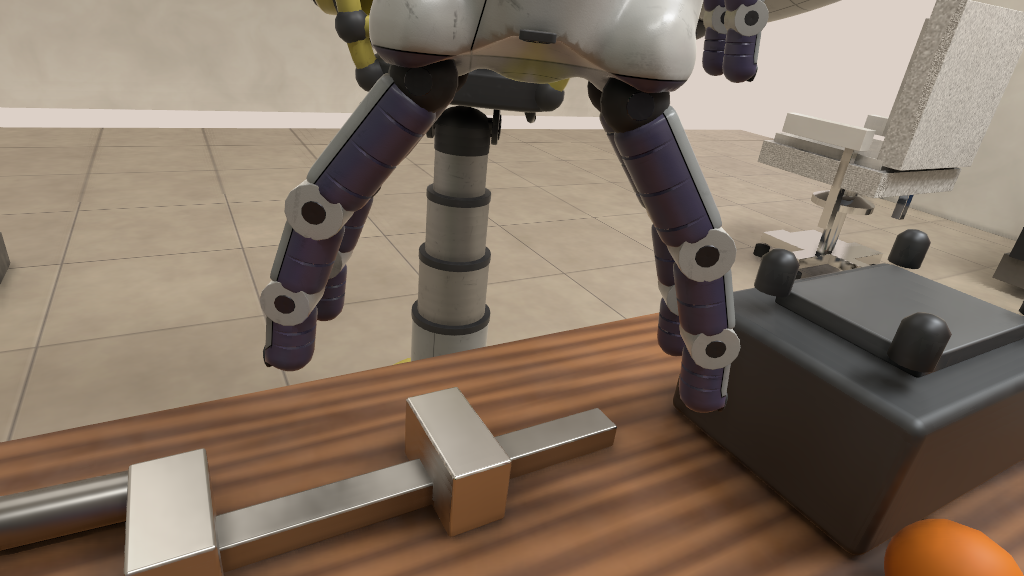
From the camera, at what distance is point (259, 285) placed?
2.099 meters

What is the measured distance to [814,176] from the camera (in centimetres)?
244.1

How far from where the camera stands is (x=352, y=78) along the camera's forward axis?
16.942ft

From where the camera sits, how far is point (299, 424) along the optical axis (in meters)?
0.396

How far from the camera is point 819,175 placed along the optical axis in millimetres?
2421

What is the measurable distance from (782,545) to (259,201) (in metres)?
2.990

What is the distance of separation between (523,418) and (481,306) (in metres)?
0.814

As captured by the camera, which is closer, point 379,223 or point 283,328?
point 283,328

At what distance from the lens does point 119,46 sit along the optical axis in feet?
14.044

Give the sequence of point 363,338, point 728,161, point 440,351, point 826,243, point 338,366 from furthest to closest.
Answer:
1. point 728,161
2. point 826,243
3. point 363,338
4. point 338,366
5. point 440,351

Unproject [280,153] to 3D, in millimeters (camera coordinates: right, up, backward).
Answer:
(-1511, 878, -3768)

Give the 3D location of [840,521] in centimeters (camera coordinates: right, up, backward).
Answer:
(19.4, -13.8, -34.1)

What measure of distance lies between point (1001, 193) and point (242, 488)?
15.752 feet

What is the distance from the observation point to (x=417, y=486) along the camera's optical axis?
33.3 centimetres

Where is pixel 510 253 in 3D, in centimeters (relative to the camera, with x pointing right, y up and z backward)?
(-0.7, 15.7, -262.5)

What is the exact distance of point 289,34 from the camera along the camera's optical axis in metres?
4.780

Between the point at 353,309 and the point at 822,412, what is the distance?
1825 mm

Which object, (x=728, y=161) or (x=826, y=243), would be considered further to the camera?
(x=728, y=161)

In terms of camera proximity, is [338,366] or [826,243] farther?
[826,243]

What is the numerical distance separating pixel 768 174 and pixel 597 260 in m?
2.825

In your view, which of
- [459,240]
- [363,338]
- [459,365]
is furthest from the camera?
[363,338]

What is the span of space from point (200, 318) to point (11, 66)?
3.708 metres

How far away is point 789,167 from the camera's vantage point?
2536mm
